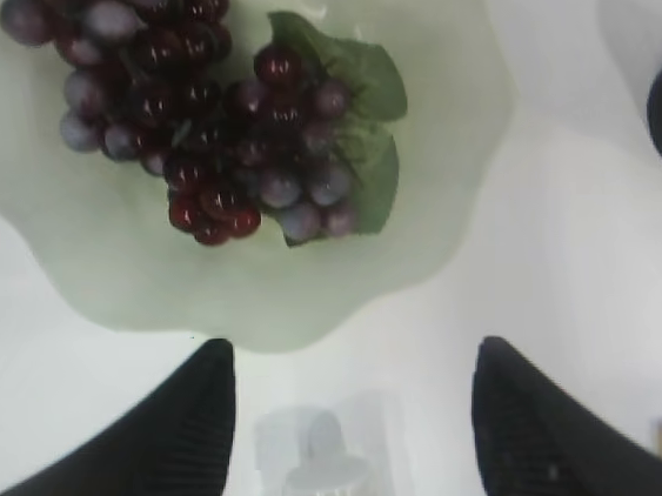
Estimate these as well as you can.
**Is the plate seen at column 462, row 114 further back in the scene than the spot at pixel column 93, row 448? True or false?**
True.

**Estimate the camera's range to the grapes seen at column 205, row 114. Give it in m.**
0.232

**How far does the spot at pixel column 399, row 24 lie from the point of view of this shot, in m?**
0.269

**Tell me which of the spot at pixel column 245, row 482 and the spot at pixel column 388, row 100 sits nearer to the lens.**
spot at pixel column 388, row 100

**The grapes seen at column 205, row 114 is how far from the plate seen at column 462, row 114, in m?**
0.115

**From the camera, how far is the spot at pixel column 120, row 255, in m?**
0.243

**How far apart, point to point, are the spot at pixel column 399, row 24 and the spot at pixel column 93, row 448, in m?**
0.239

